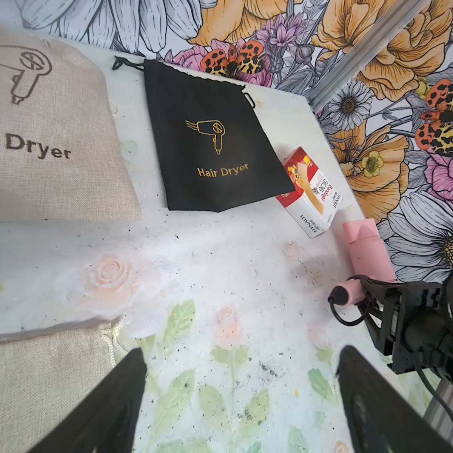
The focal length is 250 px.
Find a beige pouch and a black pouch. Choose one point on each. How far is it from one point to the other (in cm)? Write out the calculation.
Beige pouch: pixel (5, 142), depth ≈ 20.2 cm
Black pouch: pixel (222, 170), depth ≈ 41.6 cm
Gap in the image plane ≈ 15.3 cm
Depth gap = 41.6 - 20.2 = 21.4 cm
Distance = sqrt(gap in the image plane^2 + depth gap^2) = sqrt(15.3^2 + 21.4^2) = 26.3 cm
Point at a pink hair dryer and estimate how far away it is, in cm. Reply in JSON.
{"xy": [368, 255], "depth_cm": 47.5}
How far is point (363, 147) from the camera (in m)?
0.702
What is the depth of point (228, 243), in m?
0.375
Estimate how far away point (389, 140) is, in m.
0.650
